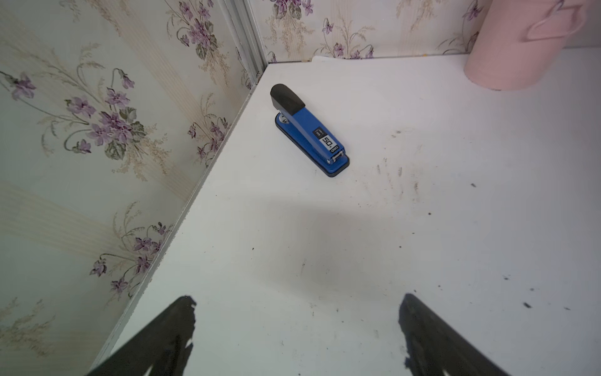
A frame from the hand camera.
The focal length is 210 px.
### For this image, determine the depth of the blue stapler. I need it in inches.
It's 10.7 inches away.

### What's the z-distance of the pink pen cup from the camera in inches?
About 9.3 inches.

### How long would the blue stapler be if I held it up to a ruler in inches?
About 5.7 inches.

